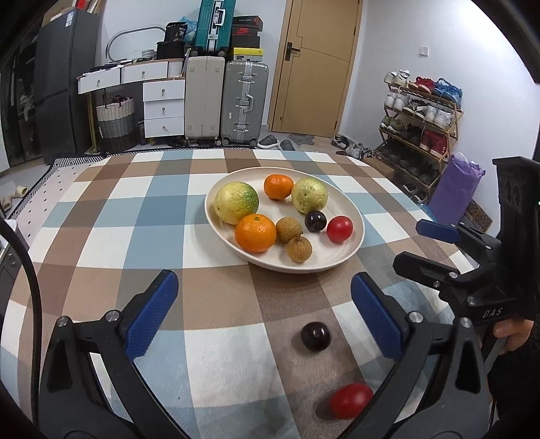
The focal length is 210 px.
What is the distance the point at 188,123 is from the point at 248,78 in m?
0.709

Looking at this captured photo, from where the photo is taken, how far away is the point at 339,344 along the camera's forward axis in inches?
6.34

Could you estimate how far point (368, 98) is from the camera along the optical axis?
2318mm

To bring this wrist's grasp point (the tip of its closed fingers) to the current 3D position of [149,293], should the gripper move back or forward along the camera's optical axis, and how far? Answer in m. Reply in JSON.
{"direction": "back", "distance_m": 0.049}

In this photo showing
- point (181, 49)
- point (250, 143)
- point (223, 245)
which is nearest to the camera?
point (223, 245)

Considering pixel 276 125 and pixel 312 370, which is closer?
pixel 312 370

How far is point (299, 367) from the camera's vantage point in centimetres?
14.2

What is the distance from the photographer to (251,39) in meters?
1.488

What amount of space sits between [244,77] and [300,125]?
1.445m

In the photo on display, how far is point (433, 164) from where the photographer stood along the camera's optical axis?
133.9 cm

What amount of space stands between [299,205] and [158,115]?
191.6 cm

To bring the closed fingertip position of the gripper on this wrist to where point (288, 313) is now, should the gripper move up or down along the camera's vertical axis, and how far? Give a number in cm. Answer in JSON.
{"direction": "down", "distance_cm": 6.5}

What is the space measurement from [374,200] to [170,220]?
15.49 inches

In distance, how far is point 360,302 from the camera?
94 mm

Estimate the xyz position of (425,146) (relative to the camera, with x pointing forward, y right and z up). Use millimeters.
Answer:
(1275, 1343, 542)

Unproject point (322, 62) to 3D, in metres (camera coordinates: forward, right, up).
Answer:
(2.273, 0.820, 2.082)

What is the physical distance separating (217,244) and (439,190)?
1721 millimetres

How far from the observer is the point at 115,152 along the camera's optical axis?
1623 mm

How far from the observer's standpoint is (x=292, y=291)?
0.690 ft

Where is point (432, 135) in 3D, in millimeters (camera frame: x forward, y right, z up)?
(1189, 1373, 625)

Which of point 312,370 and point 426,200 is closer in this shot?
point 312,370

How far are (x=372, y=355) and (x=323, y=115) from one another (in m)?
3.245

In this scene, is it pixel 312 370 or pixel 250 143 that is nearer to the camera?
pixel 312 370

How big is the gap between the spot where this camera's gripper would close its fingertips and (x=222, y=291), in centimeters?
9.3

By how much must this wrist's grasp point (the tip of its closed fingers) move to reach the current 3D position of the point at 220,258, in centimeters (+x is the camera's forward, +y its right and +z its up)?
(10.2, -5.0, -1.9)

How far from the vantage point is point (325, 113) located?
2.821 metres

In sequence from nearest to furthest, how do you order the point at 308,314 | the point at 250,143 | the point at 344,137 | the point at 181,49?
the point at 308,314 < the point at 181,49 < the point at 250,143 < the point at 344,137
